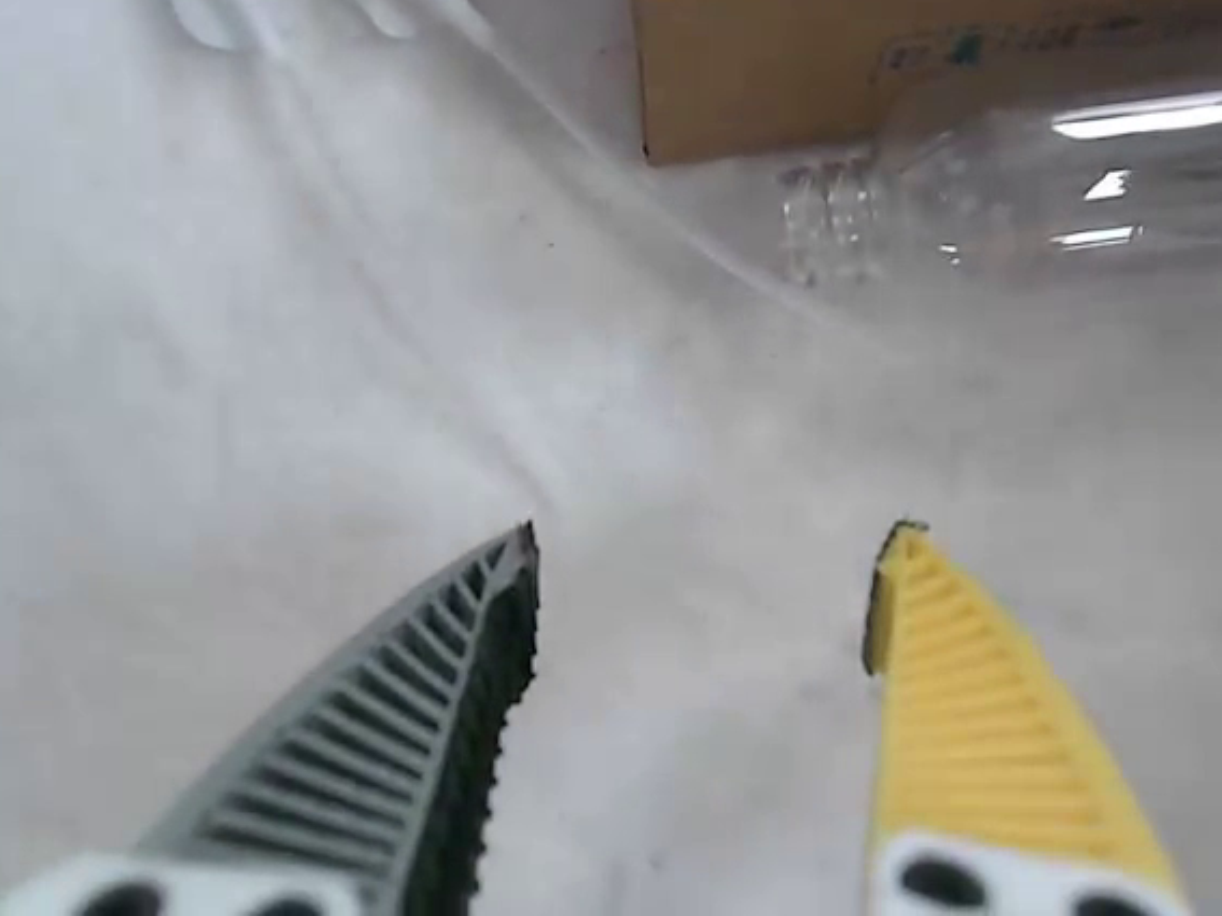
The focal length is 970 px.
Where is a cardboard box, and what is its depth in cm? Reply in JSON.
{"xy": [774, 44], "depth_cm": 15.2}
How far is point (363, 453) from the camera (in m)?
0.180
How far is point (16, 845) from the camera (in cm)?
16.7
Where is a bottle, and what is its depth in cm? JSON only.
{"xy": [1173, 173], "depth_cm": 17.5}
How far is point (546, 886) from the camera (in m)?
0.159
